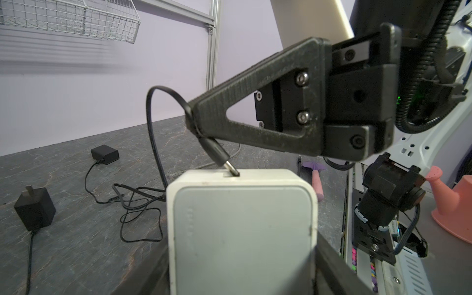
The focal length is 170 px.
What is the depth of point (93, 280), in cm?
21.8
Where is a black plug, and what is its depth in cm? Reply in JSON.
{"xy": [219, 155], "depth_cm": 8.7}
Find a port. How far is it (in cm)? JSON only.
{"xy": [233, 174], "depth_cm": 8.2}
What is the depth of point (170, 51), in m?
0.67
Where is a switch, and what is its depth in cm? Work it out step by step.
Location: (243, 230)
Opposite edges: (167, 231), (317, 231)
Apparent span = 317 - 167 = 150 px
Real span ≈ 6.6 cm
Depth = focal length · real span / apparent span = 170 · 6.6 / 150 = 7.5 cm
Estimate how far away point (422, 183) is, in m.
0.30
